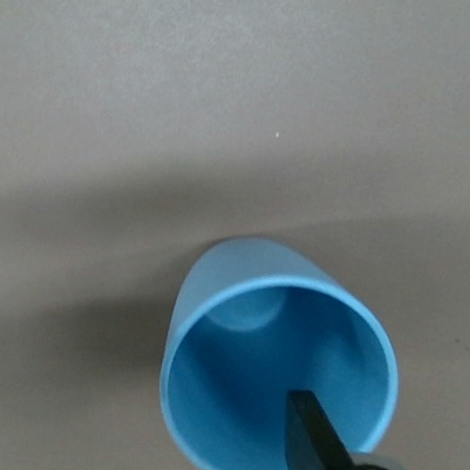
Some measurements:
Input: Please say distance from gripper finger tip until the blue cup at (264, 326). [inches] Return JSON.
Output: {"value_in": 5.2}
